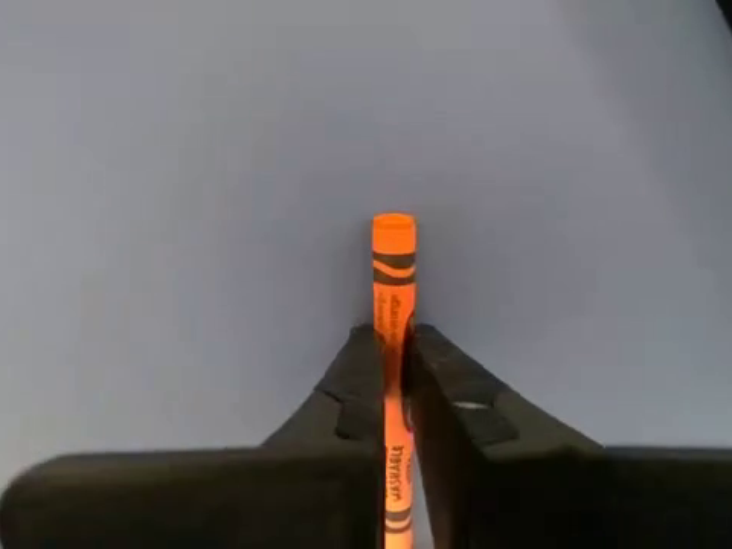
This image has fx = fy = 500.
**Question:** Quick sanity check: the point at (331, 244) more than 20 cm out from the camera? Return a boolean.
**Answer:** false

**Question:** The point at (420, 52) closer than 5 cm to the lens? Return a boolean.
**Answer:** false

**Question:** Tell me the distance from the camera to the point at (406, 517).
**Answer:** approx. 11.4 cm

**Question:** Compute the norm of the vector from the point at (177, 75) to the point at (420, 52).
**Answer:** approx. 4.4 cm

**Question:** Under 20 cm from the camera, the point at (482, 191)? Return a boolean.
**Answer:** true

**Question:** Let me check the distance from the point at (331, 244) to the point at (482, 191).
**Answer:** approx. 3.2 cm

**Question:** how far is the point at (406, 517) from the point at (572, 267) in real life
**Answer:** approx. 6.8 cm

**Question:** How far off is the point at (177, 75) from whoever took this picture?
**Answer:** approx. 8.6 cm

